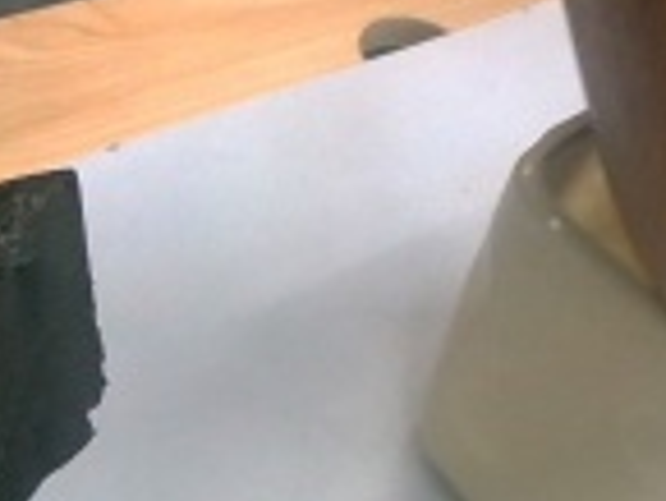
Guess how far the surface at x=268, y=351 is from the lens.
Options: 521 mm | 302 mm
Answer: 302 mm
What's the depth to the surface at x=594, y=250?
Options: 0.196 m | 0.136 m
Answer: 0.196 m
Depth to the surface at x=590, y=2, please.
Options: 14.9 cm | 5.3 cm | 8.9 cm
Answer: 14.9 cm
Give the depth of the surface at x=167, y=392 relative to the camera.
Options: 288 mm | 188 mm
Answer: 288 mm
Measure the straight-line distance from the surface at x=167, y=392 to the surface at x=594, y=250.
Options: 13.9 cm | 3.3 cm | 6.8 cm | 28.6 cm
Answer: 13.9 cm
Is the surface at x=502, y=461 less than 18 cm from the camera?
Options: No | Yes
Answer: No
